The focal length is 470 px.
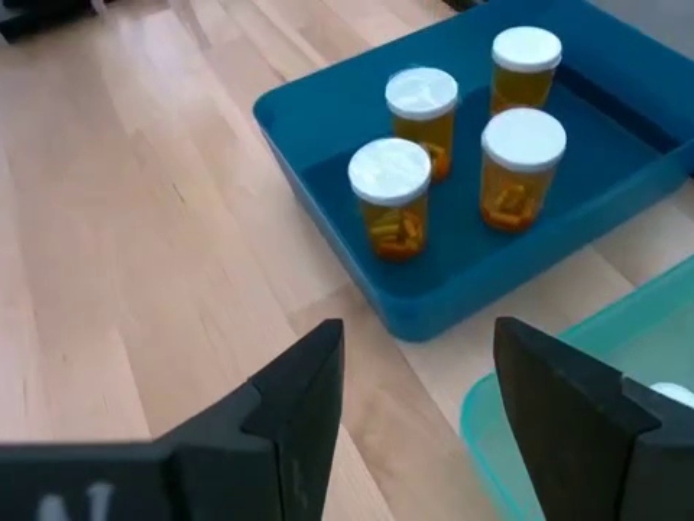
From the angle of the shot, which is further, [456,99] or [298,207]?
[298,207]

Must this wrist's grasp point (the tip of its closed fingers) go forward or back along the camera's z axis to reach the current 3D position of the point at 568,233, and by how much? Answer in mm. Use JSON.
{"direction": "forward", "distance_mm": 138}

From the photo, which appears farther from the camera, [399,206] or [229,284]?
[229,284]

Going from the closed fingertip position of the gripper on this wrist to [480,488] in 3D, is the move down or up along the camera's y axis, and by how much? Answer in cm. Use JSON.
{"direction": "down", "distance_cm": 9.2}

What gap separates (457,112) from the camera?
375 mm

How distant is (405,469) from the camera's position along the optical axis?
0.764 feet

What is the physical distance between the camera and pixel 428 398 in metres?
0.251

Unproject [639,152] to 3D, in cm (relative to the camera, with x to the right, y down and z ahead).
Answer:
(21.2, -7.8, 32.5)

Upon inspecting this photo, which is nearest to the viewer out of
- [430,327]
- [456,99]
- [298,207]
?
[430,327]

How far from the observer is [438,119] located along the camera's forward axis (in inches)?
11.28

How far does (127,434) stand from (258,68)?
336 mm

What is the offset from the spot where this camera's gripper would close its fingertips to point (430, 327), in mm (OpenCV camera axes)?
(26, 17, 142)

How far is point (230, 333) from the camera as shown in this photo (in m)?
0.292

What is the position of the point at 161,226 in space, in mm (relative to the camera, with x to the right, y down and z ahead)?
(-133, -25, 351)

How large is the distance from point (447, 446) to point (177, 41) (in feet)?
1.553

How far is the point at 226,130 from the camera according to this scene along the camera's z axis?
40.4cm

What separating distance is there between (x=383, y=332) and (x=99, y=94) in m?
0.370

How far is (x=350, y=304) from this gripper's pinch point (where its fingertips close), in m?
0.185

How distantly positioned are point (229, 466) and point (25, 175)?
1.471 ft

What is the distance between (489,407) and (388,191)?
0.389 ft

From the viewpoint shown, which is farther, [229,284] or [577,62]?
[577,62]

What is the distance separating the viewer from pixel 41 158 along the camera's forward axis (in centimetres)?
41.4

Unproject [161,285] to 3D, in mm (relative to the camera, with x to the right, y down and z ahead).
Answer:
(-122, 17, 321)

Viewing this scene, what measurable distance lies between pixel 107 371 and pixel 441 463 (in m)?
0.201

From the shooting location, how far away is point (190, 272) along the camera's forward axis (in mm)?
324

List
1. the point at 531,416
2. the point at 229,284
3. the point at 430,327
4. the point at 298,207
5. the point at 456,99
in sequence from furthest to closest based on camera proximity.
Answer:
1. the point at 298,207
2. the point at 229,284
3. the point at 456,99
4. the point at 430,327
5. the point at 531,416

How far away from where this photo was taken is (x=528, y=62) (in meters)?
0.297
